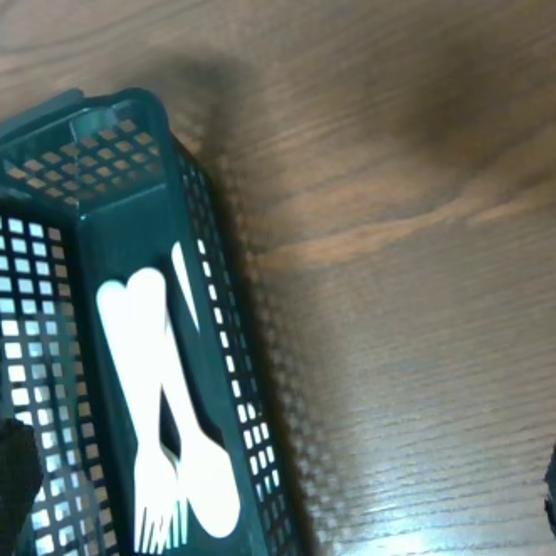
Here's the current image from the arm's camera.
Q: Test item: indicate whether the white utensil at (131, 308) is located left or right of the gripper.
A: left
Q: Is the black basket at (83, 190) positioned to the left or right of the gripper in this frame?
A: left
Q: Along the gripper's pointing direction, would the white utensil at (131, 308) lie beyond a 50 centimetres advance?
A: no
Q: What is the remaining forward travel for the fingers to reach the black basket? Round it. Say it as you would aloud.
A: twenty-five centimetres
